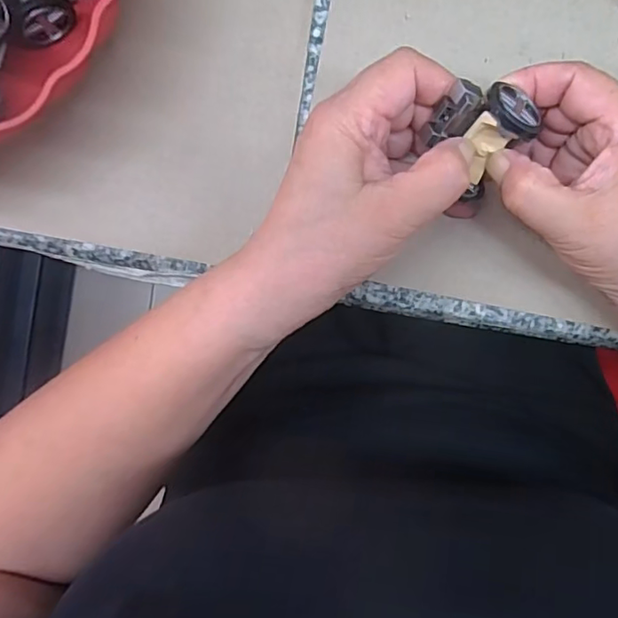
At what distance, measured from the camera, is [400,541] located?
0.661 ft

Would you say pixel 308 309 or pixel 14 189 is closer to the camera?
pixel 308 309

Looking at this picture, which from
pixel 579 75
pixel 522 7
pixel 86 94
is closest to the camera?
pixel 579 75

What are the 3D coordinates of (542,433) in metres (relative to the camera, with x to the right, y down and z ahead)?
(0.143, 0.075, 0.316)

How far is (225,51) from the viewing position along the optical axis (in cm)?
28.0

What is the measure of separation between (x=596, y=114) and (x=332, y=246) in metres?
0.120

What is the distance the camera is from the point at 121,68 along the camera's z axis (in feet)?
0.938

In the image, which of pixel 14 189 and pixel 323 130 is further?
pixel 14 189

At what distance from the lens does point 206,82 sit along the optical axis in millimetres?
282

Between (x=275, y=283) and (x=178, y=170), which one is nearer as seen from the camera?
(x=275, y=283)

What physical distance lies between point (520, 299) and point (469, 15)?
14.7 centimetres

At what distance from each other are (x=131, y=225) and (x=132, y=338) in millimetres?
68

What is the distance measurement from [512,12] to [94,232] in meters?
0.235

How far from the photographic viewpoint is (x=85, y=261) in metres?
0.309

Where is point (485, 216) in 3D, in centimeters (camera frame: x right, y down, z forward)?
(9.2, -4.8, 27.1)

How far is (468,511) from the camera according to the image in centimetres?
22.1

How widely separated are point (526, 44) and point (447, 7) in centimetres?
4.5

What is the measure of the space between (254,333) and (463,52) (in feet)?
0.570

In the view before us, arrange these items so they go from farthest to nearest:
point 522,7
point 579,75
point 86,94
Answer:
1. point 86,94
2. point 522,7
3. point 579,75

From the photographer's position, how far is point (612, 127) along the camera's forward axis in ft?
0.659

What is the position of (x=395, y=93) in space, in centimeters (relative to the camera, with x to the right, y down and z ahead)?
(3.6, -8.6, 21.4)

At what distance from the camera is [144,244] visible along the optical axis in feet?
0.969

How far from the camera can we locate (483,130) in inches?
8.68
